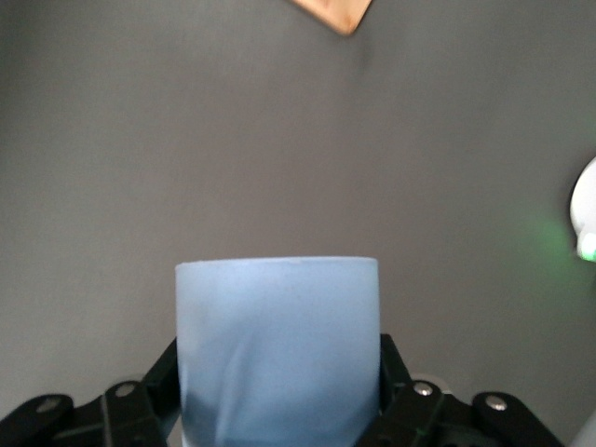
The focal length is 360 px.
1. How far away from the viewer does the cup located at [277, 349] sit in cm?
Around 11 centimeters
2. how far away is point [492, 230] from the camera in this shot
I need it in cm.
Around 52 centimeters
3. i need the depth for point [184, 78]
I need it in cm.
Around 46 centimeters
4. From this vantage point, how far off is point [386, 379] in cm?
Around 12 centimeters
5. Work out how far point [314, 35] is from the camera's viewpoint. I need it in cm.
Around 46 centimeters
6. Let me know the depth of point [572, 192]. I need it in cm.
Around 51 centimeters
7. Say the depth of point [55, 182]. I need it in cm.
Around 47 centimeters
